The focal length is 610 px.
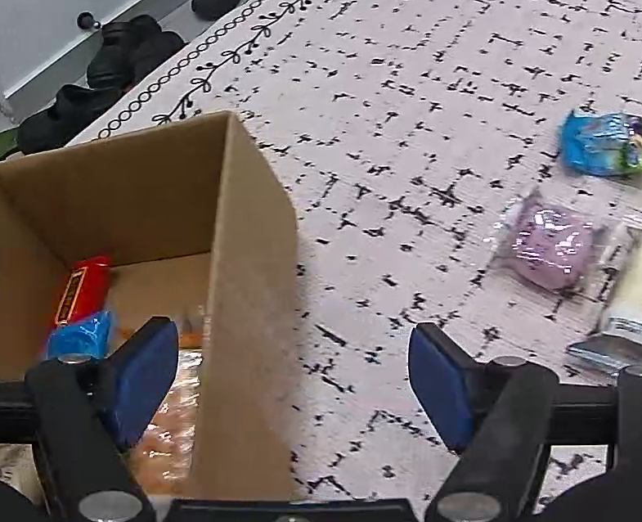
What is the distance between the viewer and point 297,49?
17.20 inches

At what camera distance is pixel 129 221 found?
0.318 metres

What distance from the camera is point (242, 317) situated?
22.2 centimetres

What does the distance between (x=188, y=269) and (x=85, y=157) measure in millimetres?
85

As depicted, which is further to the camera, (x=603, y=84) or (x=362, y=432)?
(x=603, y=84)

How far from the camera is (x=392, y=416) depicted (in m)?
0.265

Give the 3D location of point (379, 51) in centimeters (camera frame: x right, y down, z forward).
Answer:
(4.3, -14.8, 41.4)

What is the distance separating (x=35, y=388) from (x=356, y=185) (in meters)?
0.277

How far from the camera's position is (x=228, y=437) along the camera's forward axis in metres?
0.190

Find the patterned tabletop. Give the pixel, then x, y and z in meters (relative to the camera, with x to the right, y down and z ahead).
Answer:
(437, 39), at (0.083, -0.152, 0.401)

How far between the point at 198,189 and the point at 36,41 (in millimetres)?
1181

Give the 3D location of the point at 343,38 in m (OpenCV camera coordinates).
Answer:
(0.017, -0.165, 0.435)

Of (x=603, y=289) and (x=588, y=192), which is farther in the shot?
(x=588, y=192)

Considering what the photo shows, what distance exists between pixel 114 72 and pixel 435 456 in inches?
45.82

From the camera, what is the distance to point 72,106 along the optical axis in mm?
1109

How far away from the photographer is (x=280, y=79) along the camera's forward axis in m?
0.421

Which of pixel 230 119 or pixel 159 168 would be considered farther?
pixel 159 168

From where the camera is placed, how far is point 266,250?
0.848 ft
